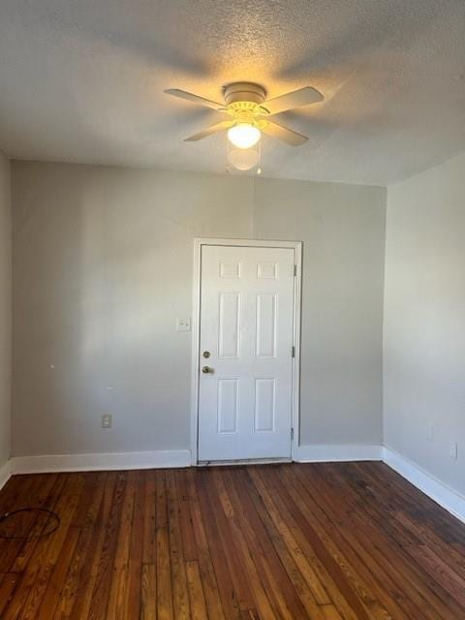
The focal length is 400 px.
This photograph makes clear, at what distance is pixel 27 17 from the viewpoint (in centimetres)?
157

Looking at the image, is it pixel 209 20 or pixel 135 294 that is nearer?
pixel 209 20

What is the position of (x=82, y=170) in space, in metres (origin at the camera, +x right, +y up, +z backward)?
(-1.24, 1.16, -3.36)

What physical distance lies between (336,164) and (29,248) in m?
2.57

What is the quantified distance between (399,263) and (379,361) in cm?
93

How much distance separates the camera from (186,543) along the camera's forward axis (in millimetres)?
2439

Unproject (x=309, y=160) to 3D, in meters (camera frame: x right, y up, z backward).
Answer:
(0.59, 1.15, -3.12)

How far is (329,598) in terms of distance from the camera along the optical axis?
2.02 metres

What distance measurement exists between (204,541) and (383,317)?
2.47 m

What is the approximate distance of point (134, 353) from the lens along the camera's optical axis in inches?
136

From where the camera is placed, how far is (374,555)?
93.4 inches

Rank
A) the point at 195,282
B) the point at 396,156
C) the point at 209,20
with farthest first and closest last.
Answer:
1. the point at 195,282
2. the point at 396,156
3. the point at 209,20

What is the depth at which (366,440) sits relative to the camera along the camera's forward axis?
12.4 feet

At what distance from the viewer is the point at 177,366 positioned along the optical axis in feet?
11.6

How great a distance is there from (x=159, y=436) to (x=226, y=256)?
5.51 ft

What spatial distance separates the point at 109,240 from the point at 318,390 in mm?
2278

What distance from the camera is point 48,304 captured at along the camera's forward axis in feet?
11.0

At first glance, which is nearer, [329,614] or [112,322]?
[329,614]

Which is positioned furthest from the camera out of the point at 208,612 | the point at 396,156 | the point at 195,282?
the point at 195,282

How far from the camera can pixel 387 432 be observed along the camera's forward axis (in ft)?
12.3

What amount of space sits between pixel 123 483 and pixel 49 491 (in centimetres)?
54

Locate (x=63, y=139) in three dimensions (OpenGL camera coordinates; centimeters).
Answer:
(-117, 118, -280)
